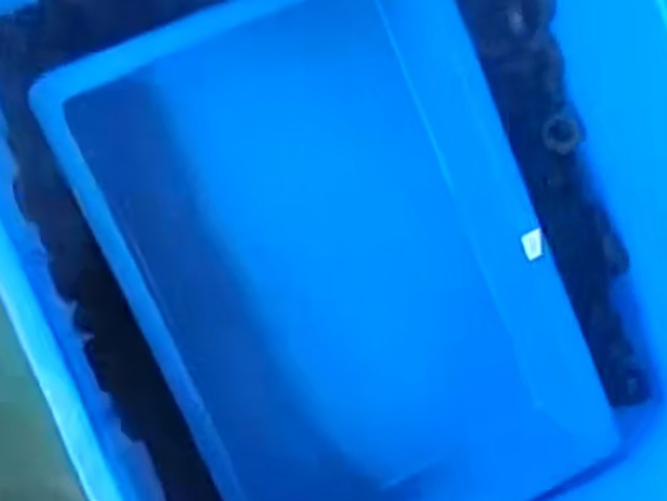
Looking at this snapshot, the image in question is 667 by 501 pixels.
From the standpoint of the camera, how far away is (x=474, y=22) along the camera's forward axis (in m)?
0.930

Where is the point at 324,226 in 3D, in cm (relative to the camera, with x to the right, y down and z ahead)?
(-0.7, -2.0, 83.5)

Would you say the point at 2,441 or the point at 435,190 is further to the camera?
the point at 2,441

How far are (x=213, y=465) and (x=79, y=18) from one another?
421 millimetres

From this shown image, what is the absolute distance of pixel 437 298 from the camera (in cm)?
84.9

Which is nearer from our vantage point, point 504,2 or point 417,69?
point 417,69

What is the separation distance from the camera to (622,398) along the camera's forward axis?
0.967 metres

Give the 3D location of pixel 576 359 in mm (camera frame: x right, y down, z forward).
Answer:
(204, 91, 816)

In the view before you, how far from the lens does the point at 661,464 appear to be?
34.93 inches

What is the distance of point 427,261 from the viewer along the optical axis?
0.846 meters

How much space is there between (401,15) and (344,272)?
0.715 feet

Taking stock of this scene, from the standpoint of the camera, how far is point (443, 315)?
851mm

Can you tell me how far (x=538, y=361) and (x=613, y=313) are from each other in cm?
15.6

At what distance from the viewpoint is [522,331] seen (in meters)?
0.832

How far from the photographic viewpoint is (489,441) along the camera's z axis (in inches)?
33.44

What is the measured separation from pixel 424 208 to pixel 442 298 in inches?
3.13

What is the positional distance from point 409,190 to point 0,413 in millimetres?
469

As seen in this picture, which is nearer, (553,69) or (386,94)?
(386,94)

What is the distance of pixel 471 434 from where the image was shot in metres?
0.851

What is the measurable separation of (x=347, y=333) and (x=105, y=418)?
0.696ft

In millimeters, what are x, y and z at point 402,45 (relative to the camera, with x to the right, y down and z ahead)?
(57, -166, 803)
